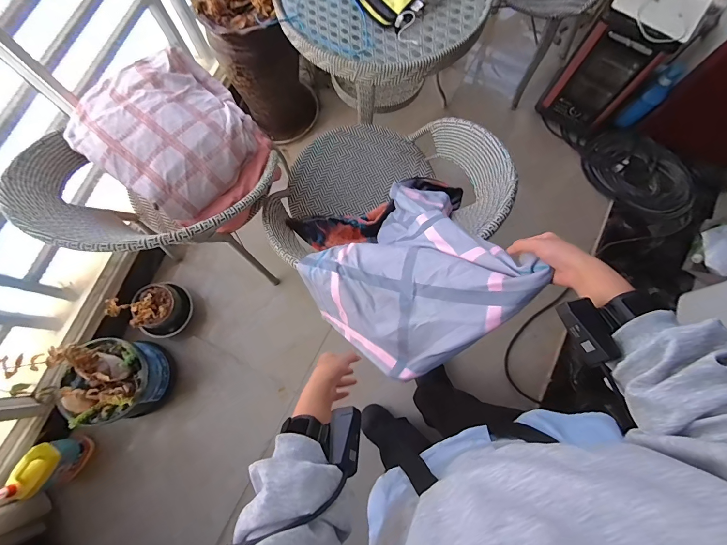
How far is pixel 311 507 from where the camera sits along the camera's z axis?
318 mm

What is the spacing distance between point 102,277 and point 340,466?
1.182 metres

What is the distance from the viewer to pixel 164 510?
1.202 metres

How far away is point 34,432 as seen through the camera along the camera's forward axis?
3.472 ft

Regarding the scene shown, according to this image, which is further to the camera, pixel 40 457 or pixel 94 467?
pixel 94 467

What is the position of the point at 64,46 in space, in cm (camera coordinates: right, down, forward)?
(-78.9, -59.6, 92.0)

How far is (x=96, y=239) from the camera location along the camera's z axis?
66.7 centimetres

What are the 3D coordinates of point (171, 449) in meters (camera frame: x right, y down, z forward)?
(-0.734, 0.675, 1.331)

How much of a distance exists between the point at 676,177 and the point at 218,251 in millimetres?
1808

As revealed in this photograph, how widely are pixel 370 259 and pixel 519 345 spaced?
0.816m

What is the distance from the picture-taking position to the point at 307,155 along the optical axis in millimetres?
1016

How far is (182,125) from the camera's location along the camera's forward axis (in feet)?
2.574

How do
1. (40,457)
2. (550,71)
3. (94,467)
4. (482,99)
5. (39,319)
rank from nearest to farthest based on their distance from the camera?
(40,457)
(39,319)
(94,467)
(550,71)
(482,99)

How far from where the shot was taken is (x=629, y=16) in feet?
3.361

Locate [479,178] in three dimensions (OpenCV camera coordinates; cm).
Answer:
(27.0, -21.9, 81.3)

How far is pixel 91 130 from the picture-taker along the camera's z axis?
2.606 feet

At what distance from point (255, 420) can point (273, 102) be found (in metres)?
1.162

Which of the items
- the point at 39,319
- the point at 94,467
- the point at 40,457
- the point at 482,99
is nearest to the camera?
the point at 40,457

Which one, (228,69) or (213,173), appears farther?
(228,69)

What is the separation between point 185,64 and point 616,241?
60.64 inches

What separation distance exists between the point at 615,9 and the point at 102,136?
4.694 ft

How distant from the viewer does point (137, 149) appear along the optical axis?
77.7cm

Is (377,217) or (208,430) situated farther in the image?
(208,430)
